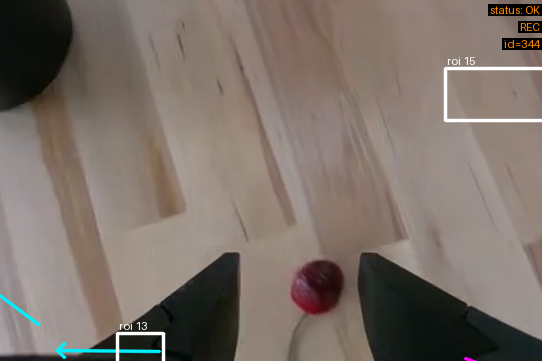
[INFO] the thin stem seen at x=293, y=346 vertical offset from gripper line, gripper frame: Down by 6.6 centimeters
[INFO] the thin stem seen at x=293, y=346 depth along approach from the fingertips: 5.2 centimeters
